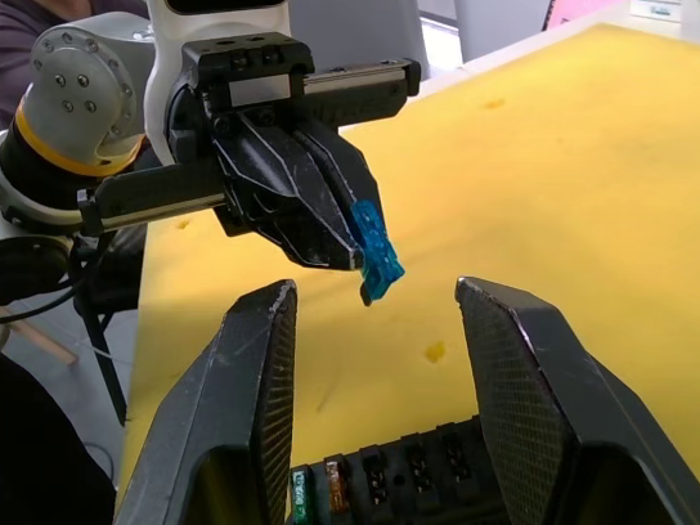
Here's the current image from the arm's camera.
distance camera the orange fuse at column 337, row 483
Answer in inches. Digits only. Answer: 7.5
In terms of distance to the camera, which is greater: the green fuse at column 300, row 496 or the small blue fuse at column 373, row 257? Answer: green fuse
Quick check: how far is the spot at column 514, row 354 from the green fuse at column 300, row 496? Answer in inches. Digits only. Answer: 5.5
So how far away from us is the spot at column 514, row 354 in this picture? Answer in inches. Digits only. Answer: 2.9
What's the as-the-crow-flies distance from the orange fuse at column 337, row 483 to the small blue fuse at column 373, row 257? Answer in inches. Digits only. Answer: 5.1
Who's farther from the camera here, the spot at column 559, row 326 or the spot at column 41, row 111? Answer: spot at column 41, row 111
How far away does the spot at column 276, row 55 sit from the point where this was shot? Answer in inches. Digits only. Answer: 5.9
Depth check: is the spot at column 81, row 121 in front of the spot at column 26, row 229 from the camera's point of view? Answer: Yes.
